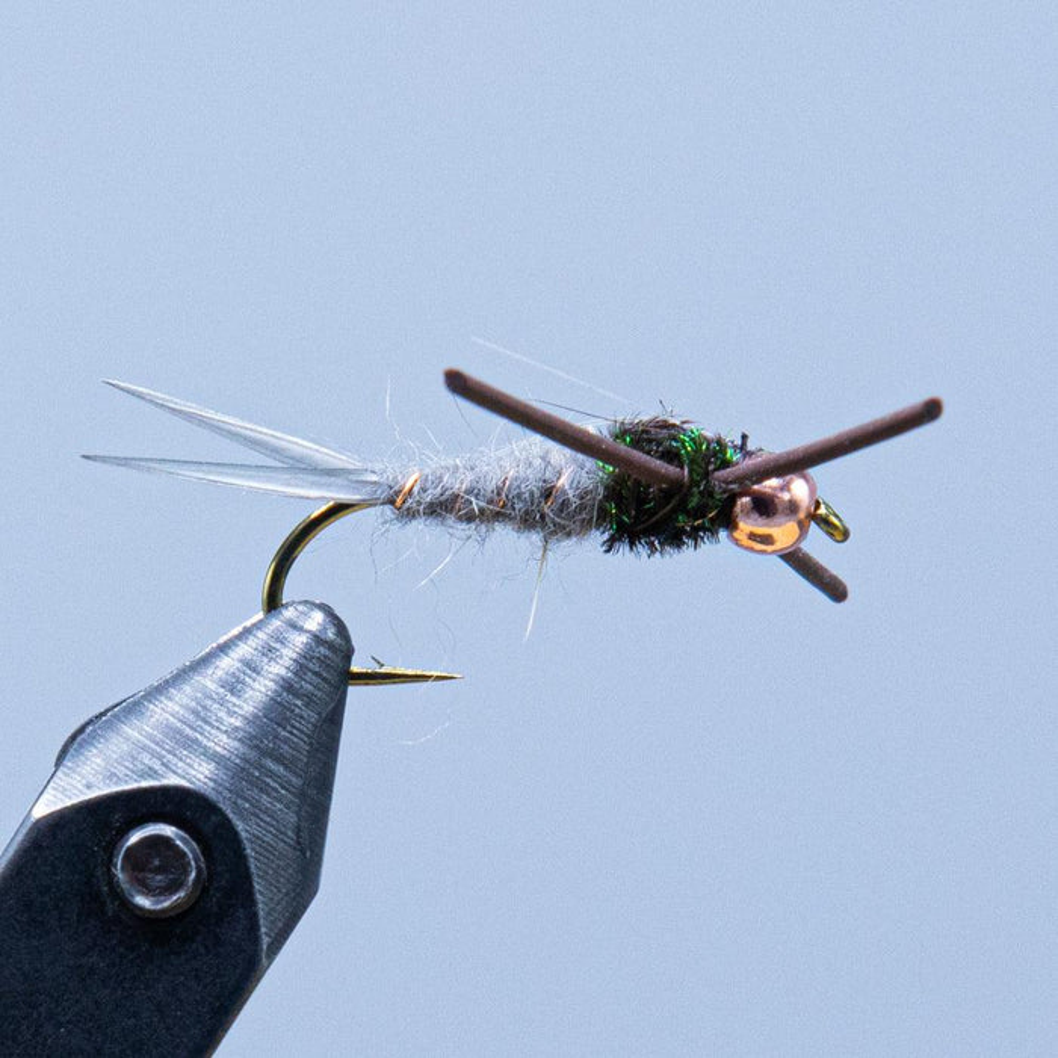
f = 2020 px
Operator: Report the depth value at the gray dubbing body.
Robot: ~7.3 centimetres
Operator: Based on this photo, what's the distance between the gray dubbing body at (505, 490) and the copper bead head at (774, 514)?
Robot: ~1.0 centimetres
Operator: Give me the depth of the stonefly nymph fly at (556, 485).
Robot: ~7.3 centimetres
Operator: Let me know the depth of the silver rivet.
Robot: ~5.7 centimetres
